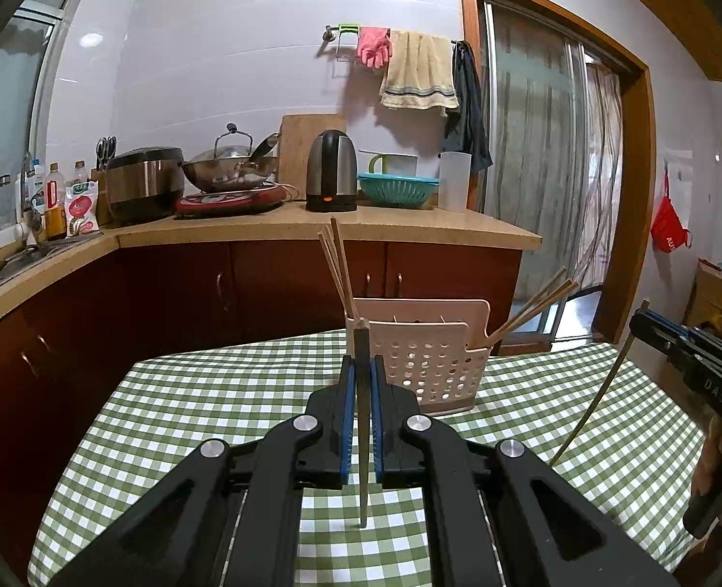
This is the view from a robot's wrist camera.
What's the depth of the spot at pixel 352,229 in this frame?
(A) 277.2 cm (B) 132.5 cm (C) 63.3 cm (D) 30.3 cm
C
Estimate the distance between the camera and the spot at pixel 334,509.
(A) 50.5 cm (B) 5.4 cm (C) 24.0 cm (D) 11.4 cm
C
Which one is closer up, the spot at pixel 414,348 or the spot at pixel 417,133?
(A) the spot at pixel 417,133 (B) the spot at pixel 414,348
B
Between the spot at pixel 491,150 and the spot at pixel 327,214, which is further from where the shot was taken?
(A) the spot at pixel 491,150 (B) the spot at pixel 327,214
A
Please give distance of the spot at pixel 334,509 from the spot at pixel 138,162.
(A) 96.1 cm (B) 47.5 cm (C) 67.6 cm
A
